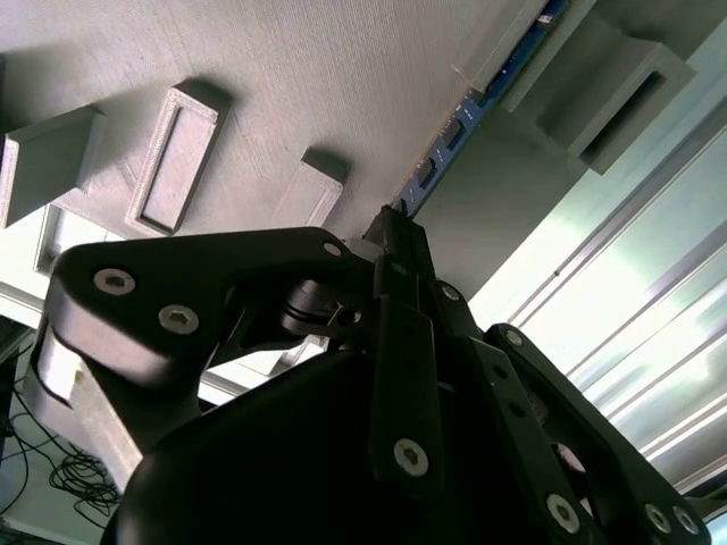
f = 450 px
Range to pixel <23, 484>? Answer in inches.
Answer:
62.4 in
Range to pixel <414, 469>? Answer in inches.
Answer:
2.5 in
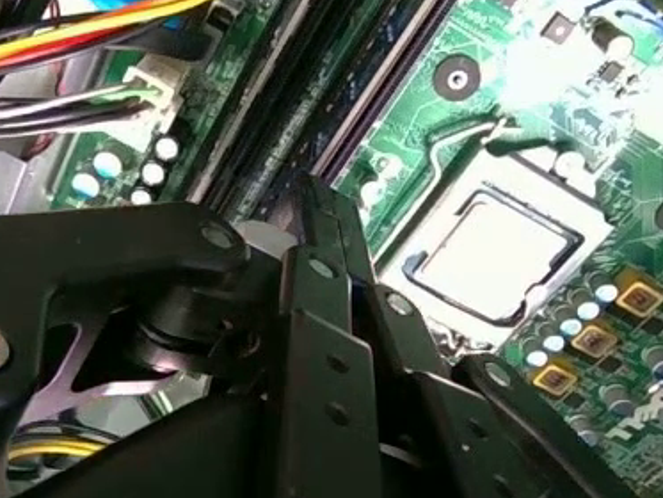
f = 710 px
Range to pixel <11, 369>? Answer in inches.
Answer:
2.7 in
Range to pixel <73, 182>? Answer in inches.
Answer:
7.6 in
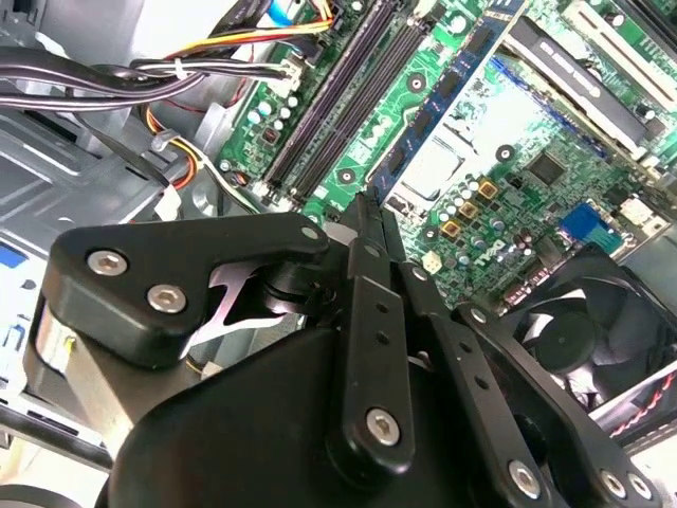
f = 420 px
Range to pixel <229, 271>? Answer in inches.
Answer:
3.6 in
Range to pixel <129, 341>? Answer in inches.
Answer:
2.7 in
